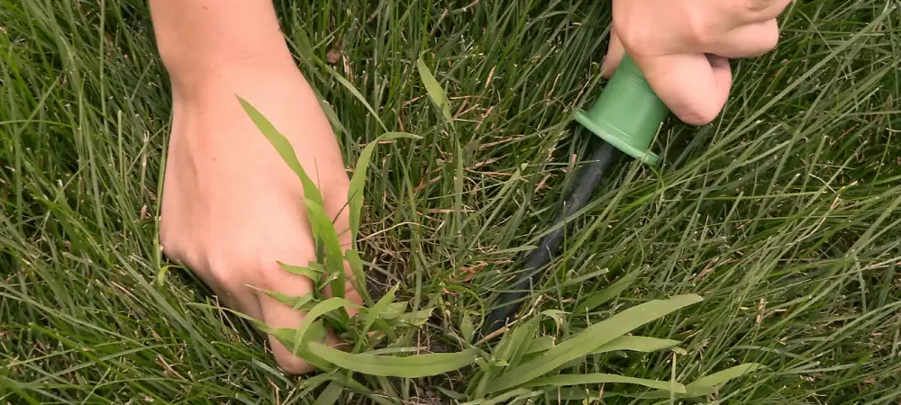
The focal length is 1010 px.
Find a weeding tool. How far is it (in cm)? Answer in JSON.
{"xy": [614, 133], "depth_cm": 51.8}
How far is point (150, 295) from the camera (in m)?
0.490
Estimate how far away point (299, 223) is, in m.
0.475
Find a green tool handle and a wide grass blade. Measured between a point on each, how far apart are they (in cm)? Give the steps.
Green tool handle: pixel (627, 112), depth: about 51.0 cm
Wide grass blade: pixel (591, 339), depth: about 46.4 cm
Difference across the image: about 11.1 cm
Depth difference = 51.0 - 46.4 = 4.6 cm
Total distance = sqrt(difference across the image^2 + depth difference^2) = sqrt(11.1^2 + 4.6^2) = 12.0 cm
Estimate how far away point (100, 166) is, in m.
0.511
